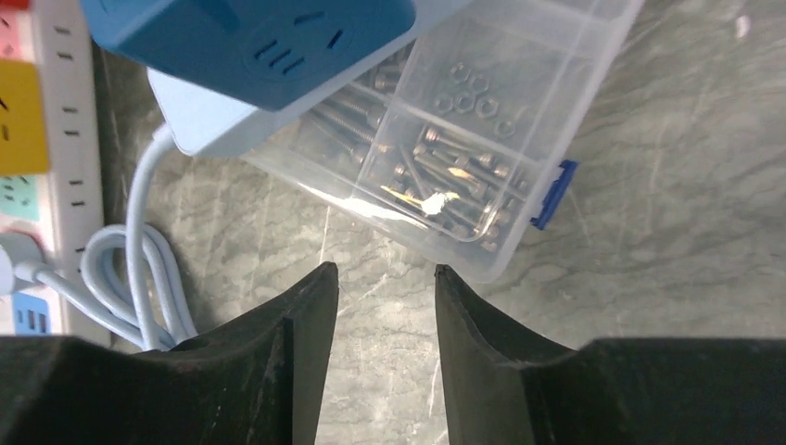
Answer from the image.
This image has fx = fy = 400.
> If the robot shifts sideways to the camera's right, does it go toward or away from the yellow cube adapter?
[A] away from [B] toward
A
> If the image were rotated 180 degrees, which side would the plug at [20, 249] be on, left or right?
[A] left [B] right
B
